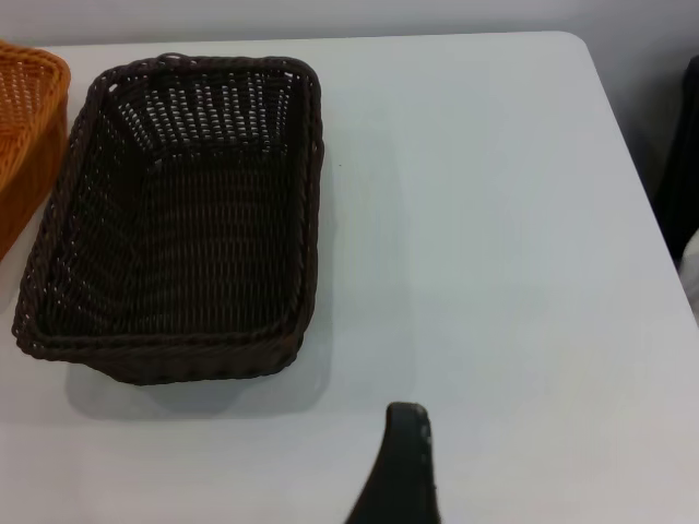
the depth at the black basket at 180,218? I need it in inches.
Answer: Approximately 22.9 inches.
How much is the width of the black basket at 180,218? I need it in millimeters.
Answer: Approximately 200 millimeters.
